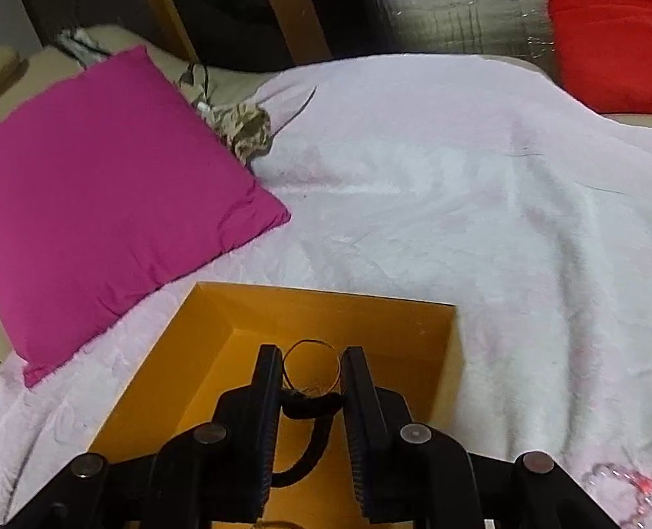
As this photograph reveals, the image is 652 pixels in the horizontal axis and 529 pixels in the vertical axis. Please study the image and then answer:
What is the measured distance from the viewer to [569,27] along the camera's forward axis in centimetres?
50.5

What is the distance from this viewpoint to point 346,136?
0.498 metres

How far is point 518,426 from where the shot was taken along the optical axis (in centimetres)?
20.9

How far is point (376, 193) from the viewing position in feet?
1.540

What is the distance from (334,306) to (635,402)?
204 mm

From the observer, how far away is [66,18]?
119.16 inches

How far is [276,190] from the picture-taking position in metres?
0.554

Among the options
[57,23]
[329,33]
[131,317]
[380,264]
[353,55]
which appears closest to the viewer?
[380,264]

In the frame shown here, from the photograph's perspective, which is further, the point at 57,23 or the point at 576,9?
the point at 57,23

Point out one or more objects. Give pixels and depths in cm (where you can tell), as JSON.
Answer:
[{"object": "pale pink-white textured blanket", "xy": [529, 235], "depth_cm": 32.0}, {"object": "magenta square cushion", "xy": [102, 196], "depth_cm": 40.1}, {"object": "clear pink bead bracelet", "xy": [622, 495]}, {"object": "thin silver wire ring", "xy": [311, 359]}, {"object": "red cushion", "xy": [641, 18]}]

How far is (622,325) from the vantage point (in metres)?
0.222

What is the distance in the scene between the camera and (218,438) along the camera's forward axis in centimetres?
7.7

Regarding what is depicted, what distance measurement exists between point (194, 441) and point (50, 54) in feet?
3.090

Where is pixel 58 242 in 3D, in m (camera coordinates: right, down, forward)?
(-0.295, -0.022, 0.377)

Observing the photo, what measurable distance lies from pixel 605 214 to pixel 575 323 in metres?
0.133

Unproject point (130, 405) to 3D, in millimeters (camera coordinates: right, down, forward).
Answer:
(-136, 101, 249)

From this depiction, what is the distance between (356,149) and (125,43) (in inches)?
26.35

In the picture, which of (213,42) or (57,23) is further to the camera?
(57,23)
